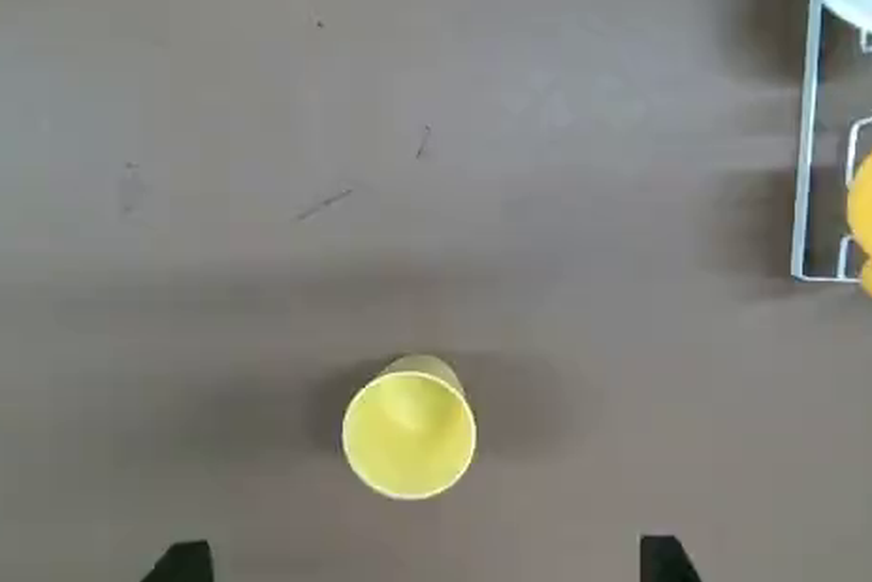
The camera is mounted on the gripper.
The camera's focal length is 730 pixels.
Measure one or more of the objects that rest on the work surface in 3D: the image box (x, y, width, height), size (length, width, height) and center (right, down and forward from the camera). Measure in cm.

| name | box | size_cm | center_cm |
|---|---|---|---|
| yellow cup | [343, 354, 133, 145] | [7.8, 7.3, 8.0] | [-1.1, 7.6, 46.0] |

